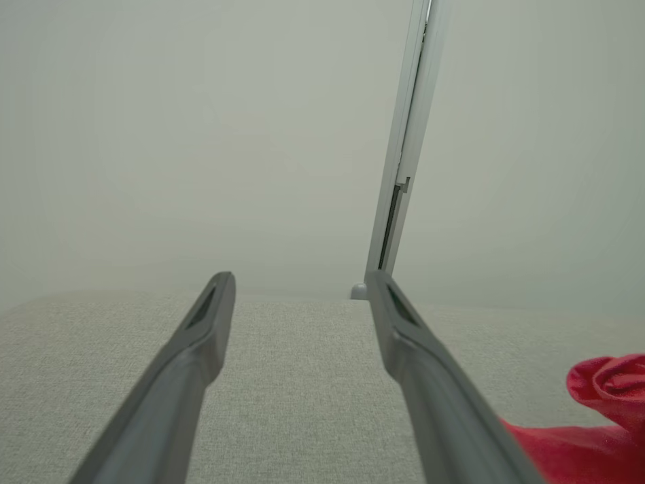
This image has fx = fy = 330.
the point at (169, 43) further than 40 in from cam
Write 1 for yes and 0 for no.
0
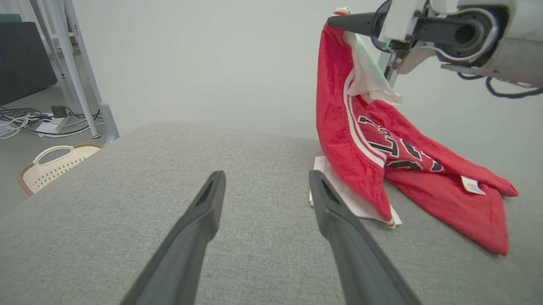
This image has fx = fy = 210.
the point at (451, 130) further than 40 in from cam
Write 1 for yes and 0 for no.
0
